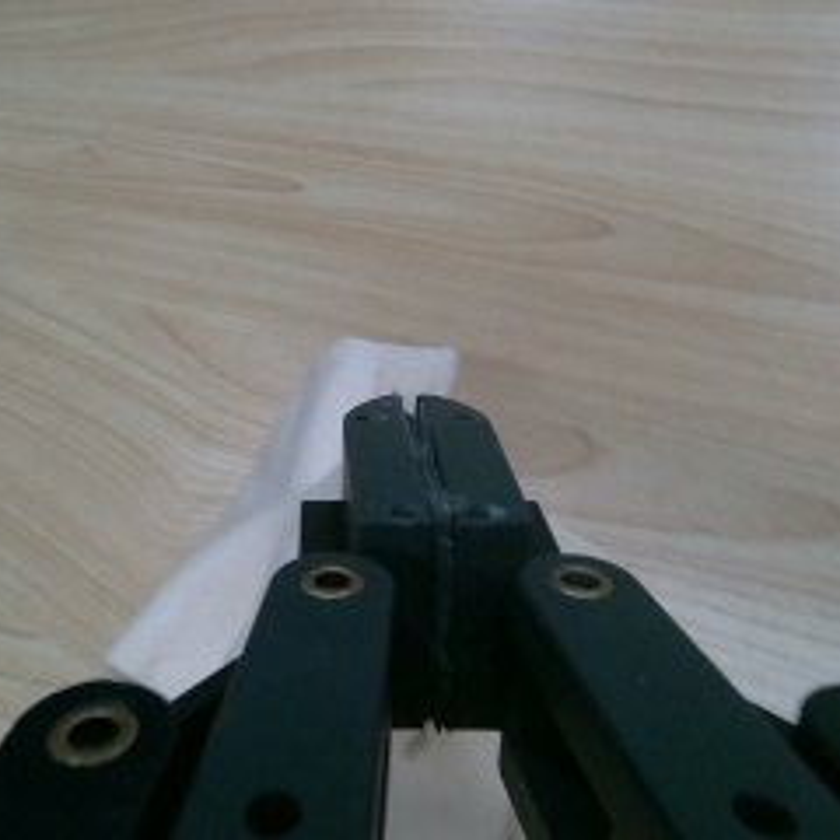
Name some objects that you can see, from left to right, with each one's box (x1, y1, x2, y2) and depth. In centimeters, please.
1. white cloth: [108, 340, 518, 840], 17.4 cm
2. black plastic part: [175, 553, 392, 840], 6.7 cm

